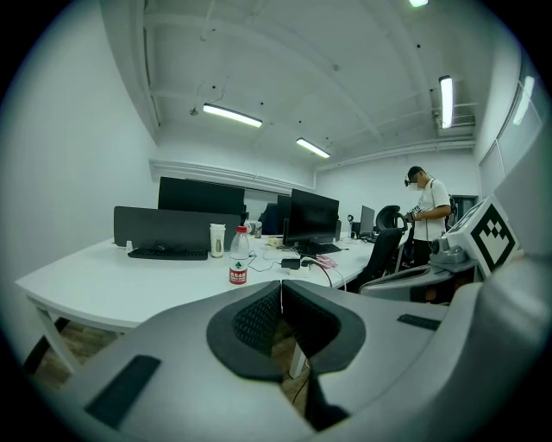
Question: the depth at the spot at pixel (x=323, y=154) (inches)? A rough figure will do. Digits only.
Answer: 127

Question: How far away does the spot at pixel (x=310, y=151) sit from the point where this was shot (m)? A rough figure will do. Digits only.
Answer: 4.00

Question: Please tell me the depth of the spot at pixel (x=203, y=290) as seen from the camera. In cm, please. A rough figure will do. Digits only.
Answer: 39

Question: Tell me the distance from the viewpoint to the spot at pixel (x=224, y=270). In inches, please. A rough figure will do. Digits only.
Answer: 23

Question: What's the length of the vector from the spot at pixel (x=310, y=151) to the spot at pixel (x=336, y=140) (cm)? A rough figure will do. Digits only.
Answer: 99

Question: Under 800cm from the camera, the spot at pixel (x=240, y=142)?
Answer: yes

